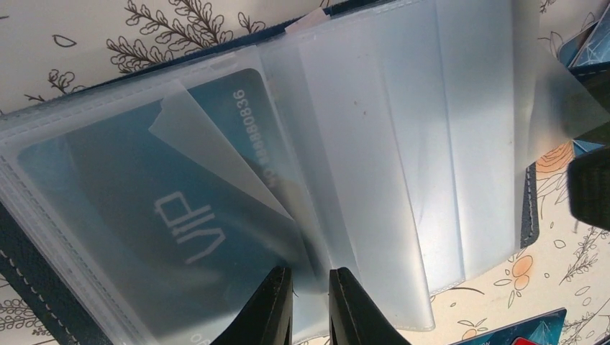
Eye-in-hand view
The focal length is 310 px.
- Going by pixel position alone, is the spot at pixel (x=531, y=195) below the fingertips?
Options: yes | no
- no
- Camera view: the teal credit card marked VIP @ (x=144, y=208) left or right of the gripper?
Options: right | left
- left
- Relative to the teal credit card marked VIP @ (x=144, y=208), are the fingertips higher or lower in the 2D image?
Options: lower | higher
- lower
